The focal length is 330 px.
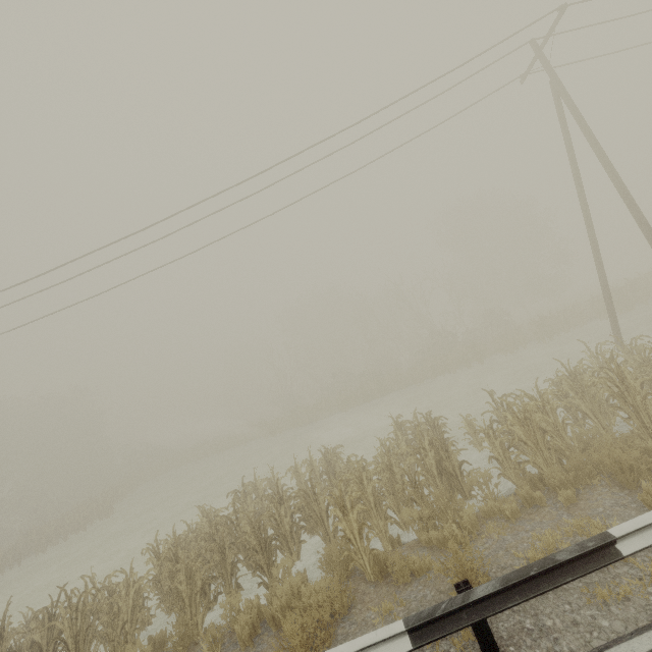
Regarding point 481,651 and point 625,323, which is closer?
point 481,651

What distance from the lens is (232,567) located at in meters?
7.51

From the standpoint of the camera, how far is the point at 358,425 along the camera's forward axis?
22.8m

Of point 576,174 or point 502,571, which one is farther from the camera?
point 576,174

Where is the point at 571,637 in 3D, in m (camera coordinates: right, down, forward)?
(2.71, 3.44, 3.60)

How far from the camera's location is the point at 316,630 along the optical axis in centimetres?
487

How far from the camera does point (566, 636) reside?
11.9 feet

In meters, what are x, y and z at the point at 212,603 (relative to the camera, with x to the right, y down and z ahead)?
(-2.47, 6.03, 7.08)

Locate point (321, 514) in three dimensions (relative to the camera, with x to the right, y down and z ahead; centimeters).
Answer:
(-12, 475, 819)

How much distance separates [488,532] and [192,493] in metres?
22.8

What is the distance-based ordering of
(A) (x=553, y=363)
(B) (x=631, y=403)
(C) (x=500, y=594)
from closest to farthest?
(C) (x=500, y=594) < (B) (x=631, y=403) < (A) (x=553, y=363)

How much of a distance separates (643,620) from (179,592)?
27.0 feet

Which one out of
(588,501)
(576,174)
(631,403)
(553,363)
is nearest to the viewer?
(588,501)

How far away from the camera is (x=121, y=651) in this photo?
6.09 metres

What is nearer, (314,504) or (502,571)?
(502,571)

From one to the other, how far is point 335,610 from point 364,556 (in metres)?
0.92

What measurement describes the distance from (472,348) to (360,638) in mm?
24371

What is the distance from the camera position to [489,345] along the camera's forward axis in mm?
29203

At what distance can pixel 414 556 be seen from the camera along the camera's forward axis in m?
5.80

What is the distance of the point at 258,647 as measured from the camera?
5426 mm
